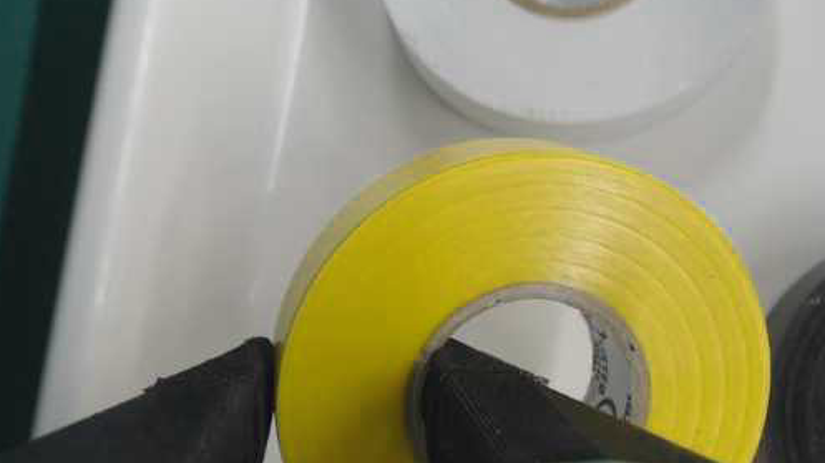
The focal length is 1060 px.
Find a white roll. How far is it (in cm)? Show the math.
Location: (512, 55)
Edge pixels: (400, 34), (747, 34)
Apparent size = 747 − 400 = 347 px
True size ≈ 6.4 cm
Depth = focal length × true size ÷ apparent size = 1060 × 6.4 ÷ 347 = 19.6 cm
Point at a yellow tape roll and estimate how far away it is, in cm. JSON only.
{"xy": [478, 224], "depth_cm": 12.9}
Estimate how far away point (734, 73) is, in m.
0.207
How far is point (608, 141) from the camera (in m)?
0.211
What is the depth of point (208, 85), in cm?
21.1
